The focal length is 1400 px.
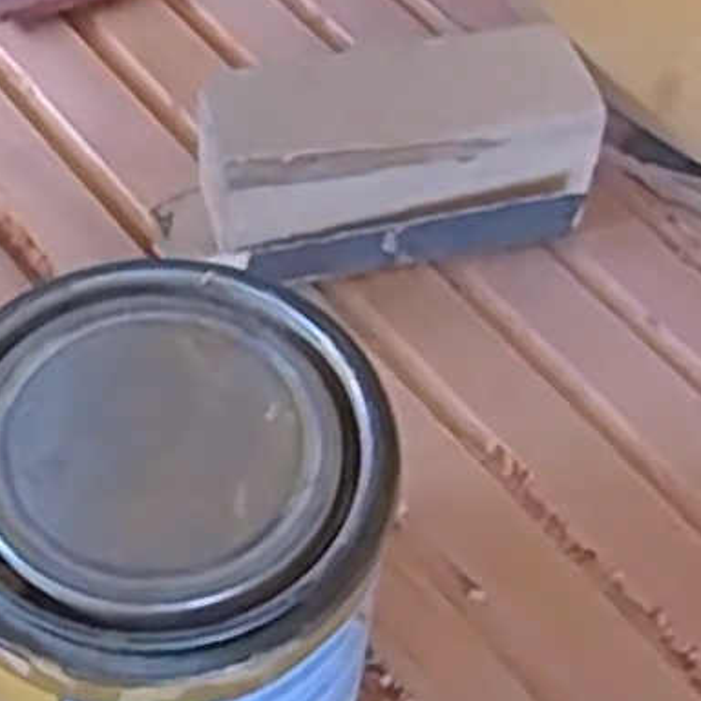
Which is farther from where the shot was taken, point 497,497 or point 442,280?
point 442,280

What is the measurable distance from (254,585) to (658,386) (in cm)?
19.3

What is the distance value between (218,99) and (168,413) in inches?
6.05

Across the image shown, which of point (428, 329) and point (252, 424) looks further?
point (428, 329)

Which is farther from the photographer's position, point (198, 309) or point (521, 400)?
point (521, 400)

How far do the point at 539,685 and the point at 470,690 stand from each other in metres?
0.018

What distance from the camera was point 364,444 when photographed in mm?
244

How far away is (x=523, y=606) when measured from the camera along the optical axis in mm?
346

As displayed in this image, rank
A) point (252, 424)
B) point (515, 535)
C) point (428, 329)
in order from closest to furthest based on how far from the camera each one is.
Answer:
1. point (252, 424)
2. point (515, 535)
3. point (428, 329)

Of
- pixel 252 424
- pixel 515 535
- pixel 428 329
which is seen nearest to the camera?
pixel 252 424

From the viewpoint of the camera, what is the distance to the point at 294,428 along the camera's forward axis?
24.4cm

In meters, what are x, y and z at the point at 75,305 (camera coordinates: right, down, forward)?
(-0.050, -0.008, 0.256)

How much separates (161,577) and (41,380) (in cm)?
4.4

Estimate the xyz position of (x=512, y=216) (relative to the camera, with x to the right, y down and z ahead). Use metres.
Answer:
(0.045, -0.037, 0.393)

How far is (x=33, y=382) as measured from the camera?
24.6 cm

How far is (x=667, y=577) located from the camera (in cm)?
35.4

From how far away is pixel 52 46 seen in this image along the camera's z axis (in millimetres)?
447

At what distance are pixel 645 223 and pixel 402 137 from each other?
94 millimetres

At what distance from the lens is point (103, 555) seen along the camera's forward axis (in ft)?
0.750

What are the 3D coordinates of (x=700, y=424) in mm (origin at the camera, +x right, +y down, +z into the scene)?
(95, 20, 383)

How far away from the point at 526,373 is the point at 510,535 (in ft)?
0.170

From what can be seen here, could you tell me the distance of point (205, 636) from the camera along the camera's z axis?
0.224m

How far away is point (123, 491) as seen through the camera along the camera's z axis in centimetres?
23.5
